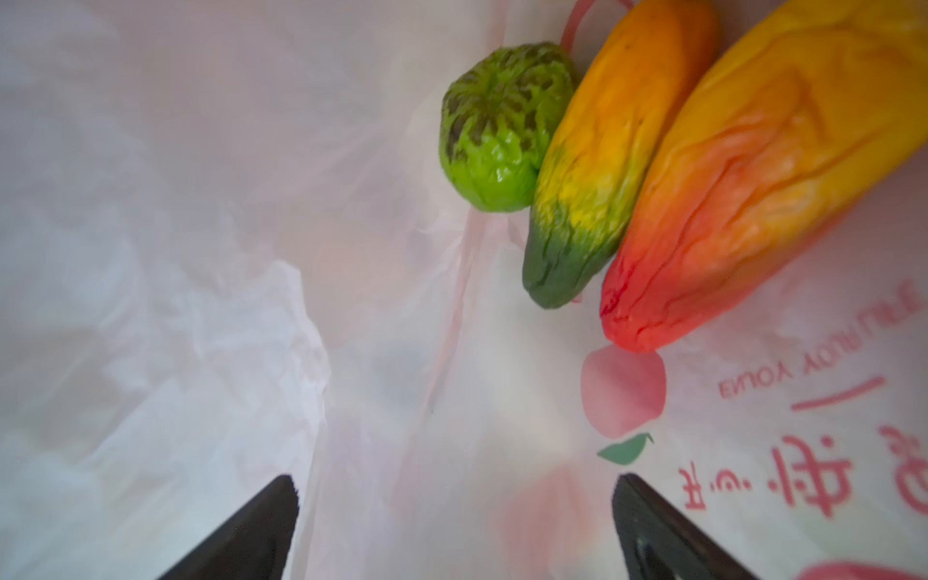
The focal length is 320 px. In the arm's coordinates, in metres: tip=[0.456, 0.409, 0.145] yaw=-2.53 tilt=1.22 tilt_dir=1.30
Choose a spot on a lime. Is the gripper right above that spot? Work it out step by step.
Lime: at (497, 125)
Going straight down, the gripper lands at: (765, 307)
Gap right in the image ≈ -0.107 m
Gap up in the image ≈ 0.018 m
Image right, in the arm's axes = (cos(yaw), sin(yaw)) = (cos(-2.53), sin(-2.53)) = (-0.819, -0.574)
Image up, in the arm's axes = (-sin(yaw), cos(yaw)) = (0.574, -0.819)
Move = gap right × image right + gap up × image up = -0.107 × (-0.819, -0.574) + 0.018 × (0.574, -0.819) = (0.098, 0.047) m
New position = tip + move = (0.456, 0.409) + (0.098, 0.047) = (0.554, 0.456) m
Distance to move = √(0.098² + 0.047²) = 0.109 m
Lined up (within 0.02 m)? 0.109 ≥ 0.02, so no
